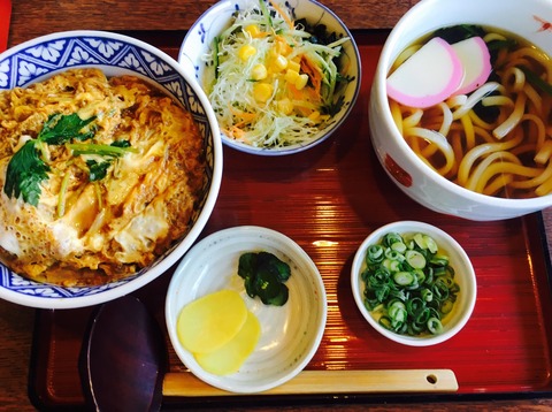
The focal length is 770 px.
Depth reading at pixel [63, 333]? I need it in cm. I'd estimate 47.6cm.
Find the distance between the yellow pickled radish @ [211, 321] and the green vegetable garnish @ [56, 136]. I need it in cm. I'd say 14.5cm.
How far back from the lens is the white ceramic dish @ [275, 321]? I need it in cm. 48.6cm.
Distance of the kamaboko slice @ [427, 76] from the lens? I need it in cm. 47.8cm.
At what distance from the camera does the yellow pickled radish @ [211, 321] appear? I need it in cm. It's 47.7cm away.
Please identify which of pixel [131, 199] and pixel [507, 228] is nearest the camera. Pixel [131, 199], by the look of it.
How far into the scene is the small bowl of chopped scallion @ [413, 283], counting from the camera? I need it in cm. 47.5cm from the camera.
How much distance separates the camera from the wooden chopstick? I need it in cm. I'd estimate 46.5cm.
